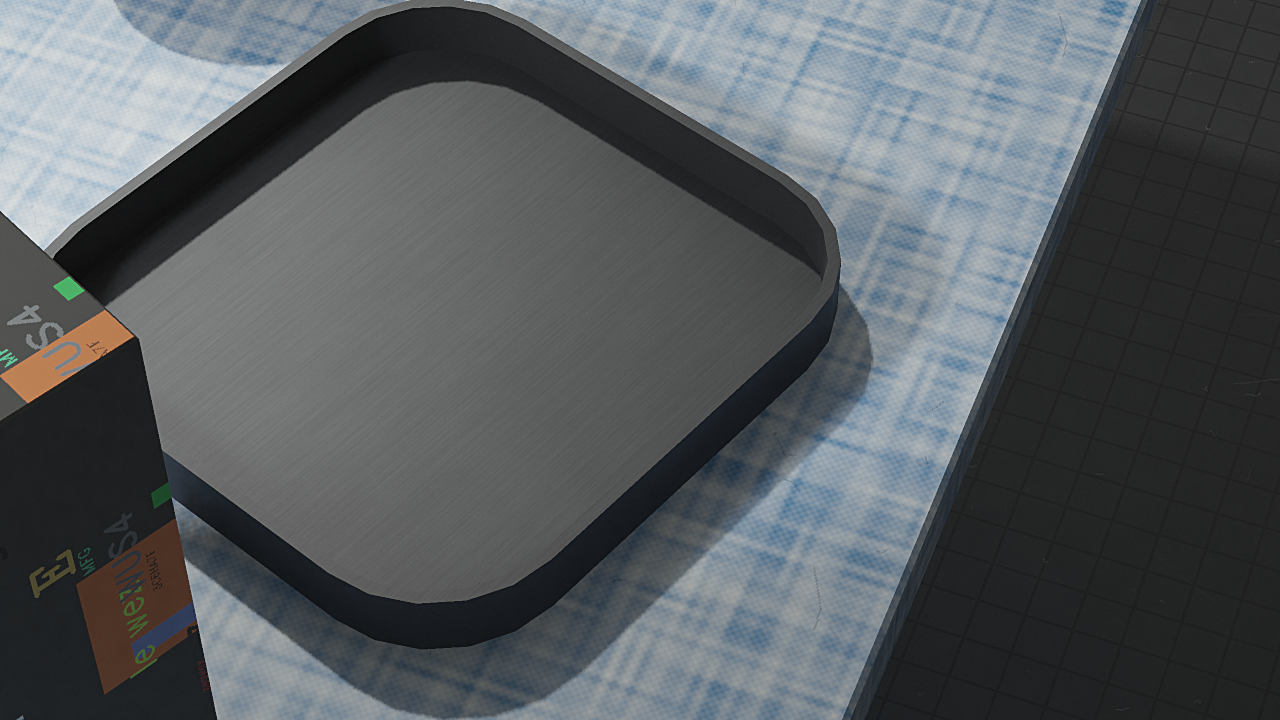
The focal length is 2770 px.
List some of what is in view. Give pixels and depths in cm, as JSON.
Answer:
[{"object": "tray", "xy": [452, 314], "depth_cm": 92.7}]

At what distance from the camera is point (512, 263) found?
0.942 metres

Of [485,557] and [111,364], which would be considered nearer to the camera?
[111,364]

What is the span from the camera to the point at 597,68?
975mm

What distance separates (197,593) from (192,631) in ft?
0.374

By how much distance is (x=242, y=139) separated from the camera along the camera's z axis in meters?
0.970

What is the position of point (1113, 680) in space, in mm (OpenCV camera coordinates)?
(267, 181, 1561)

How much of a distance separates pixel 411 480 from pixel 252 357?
0.076 meters

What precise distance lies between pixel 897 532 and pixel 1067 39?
0.789ft

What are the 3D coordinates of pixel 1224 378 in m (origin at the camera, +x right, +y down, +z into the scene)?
(0.360, 0.011, 1.707)

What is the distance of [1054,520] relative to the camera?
163.5 centimetres

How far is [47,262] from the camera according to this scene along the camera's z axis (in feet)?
2.197

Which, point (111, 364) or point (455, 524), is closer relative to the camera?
point (111, 364)

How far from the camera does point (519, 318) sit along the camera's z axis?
926mm

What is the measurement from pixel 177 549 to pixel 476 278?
243mm

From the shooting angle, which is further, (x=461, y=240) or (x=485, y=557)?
(x=461, y=240)

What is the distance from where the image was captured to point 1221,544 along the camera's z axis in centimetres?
162.4

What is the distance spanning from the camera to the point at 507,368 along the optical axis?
2.991 ft
